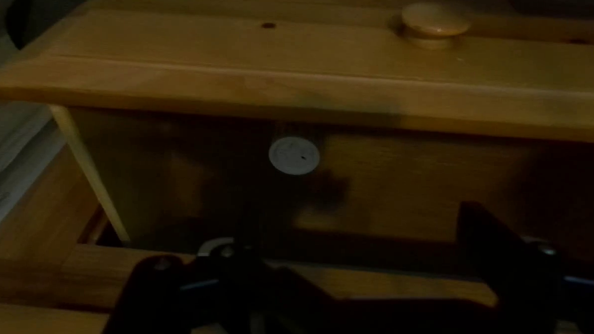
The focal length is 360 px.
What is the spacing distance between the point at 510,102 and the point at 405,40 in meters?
0.08

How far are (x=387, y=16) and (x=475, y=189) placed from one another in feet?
0.83

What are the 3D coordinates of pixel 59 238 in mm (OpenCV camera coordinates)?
(-209, 63, 318)

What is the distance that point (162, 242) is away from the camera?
40.5cm

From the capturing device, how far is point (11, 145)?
929 millimetres

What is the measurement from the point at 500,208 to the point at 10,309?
0.48 m

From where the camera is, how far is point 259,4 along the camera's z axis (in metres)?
0.29

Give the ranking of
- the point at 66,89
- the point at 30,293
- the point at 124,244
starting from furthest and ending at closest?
the point at 124,244
the point at 30,293
the point at 66,89

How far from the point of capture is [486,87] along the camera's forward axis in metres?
0.21

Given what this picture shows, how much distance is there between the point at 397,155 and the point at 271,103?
0.24m

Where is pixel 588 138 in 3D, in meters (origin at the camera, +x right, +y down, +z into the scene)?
(0.162, -0.016, 0.204)

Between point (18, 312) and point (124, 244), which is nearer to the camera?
point (18, 312)

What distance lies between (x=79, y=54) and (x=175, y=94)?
0.07m

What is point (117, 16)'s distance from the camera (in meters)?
0.26

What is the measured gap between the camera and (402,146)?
396 millimetres

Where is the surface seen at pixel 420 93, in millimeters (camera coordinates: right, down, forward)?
(70, -42, 209)

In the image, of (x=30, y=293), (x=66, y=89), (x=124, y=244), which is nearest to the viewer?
(x=66, y=89)

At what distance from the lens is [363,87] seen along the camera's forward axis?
0.692 ft

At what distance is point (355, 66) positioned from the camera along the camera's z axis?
22.3 cm

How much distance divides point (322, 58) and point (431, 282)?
206 mm

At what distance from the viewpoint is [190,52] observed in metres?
0.23

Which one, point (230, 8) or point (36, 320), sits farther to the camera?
point (230, 8)

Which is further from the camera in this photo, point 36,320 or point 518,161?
point 518,161
